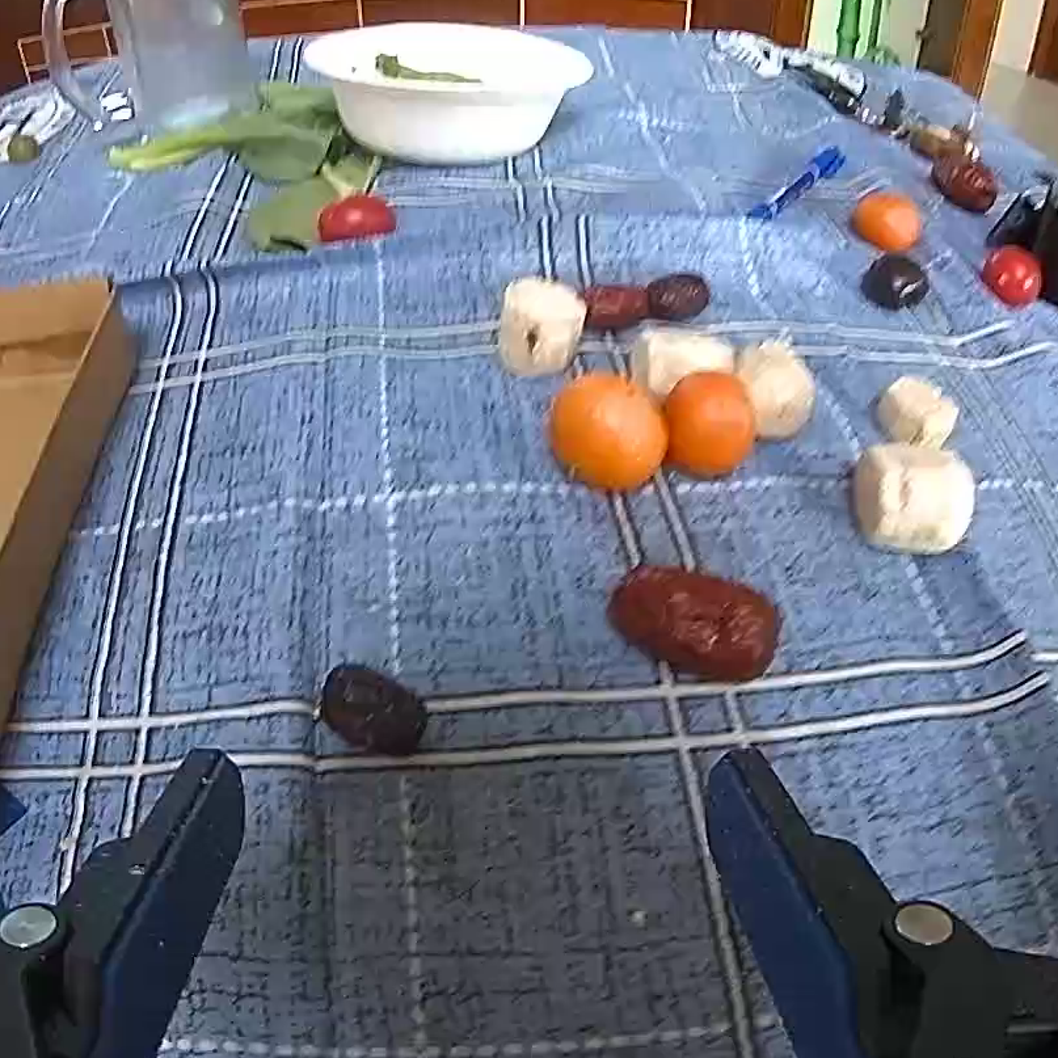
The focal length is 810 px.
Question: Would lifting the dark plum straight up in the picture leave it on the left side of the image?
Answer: no

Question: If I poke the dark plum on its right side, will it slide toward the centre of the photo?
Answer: yes

